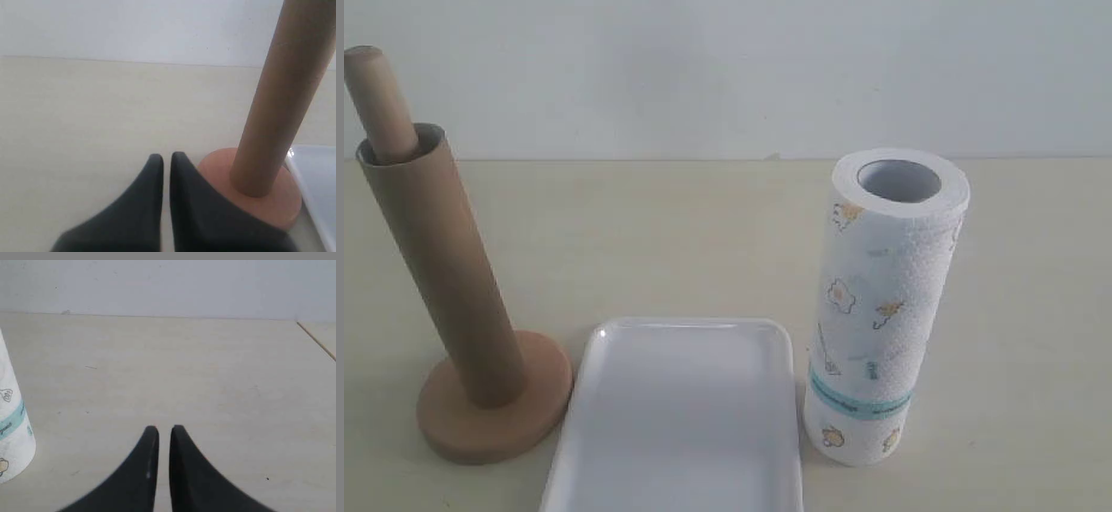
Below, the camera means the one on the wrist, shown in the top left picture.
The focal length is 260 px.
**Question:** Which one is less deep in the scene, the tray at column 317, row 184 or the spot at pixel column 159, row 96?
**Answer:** The tray at column 317, row 184.

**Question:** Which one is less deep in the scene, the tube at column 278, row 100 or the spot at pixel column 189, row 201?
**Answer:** The spot at pixel column 189, row 201.

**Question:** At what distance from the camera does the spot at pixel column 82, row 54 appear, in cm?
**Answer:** About 63.6 centimetres.

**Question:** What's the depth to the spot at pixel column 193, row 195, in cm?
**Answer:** About 7.9 centimetres.

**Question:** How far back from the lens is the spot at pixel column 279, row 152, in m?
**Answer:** About 0.252 metres.

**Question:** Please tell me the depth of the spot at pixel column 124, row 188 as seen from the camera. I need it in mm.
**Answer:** About 328 millimetres.

